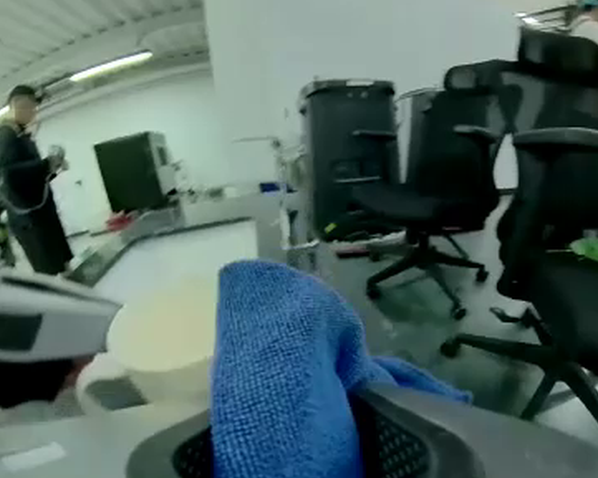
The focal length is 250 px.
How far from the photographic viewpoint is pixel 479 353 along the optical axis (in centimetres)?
72.0

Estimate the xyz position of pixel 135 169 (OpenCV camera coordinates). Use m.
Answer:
(-0.995, -0.433, 1.364)

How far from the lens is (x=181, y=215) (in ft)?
2.34

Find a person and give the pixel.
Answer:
(27,192)

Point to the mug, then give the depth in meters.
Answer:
(168, 333), 0.098 meters

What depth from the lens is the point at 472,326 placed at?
84.6cm

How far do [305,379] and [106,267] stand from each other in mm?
529

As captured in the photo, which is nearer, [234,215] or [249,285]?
[249,285]

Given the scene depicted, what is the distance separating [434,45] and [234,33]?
5.946 ft

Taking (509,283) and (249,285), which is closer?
(249,285)

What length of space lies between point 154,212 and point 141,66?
423.5 cm

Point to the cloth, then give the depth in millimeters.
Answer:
[280,404], 58 millimeters

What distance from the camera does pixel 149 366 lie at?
8.1 centimetres

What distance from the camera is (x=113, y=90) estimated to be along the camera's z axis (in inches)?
131.20

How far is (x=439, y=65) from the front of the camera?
5.802 ft

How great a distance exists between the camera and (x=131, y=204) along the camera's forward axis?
142.1 cm

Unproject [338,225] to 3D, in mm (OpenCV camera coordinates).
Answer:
(235, -80, 1469)

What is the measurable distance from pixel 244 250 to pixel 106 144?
1.46 m

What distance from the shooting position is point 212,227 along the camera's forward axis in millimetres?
601

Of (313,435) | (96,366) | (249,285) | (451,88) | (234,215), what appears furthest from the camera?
(451,88)
